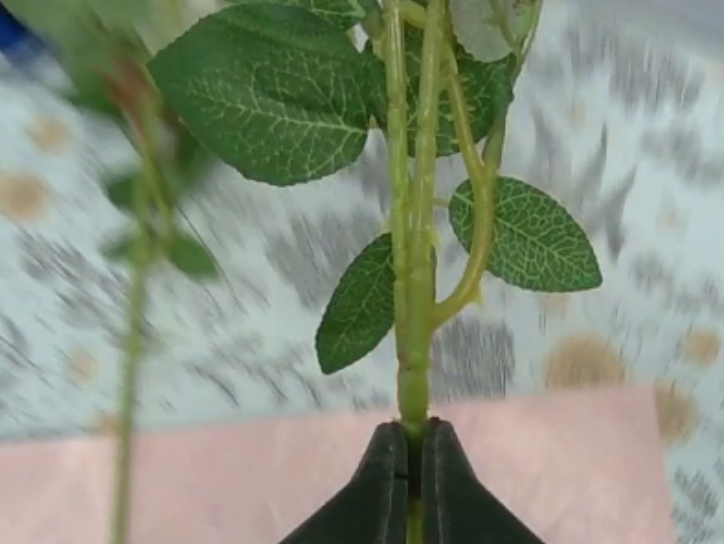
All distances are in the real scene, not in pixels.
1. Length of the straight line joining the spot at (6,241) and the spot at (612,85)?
337 millimetres.
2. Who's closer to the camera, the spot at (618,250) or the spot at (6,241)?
The spot at (618,250).
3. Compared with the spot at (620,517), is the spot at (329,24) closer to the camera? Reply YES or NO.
YES.
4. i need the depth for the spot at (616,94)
382 millimetres.
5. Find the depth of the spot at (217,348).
373 millimetres.
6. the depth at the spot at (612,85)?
384 millimetres.
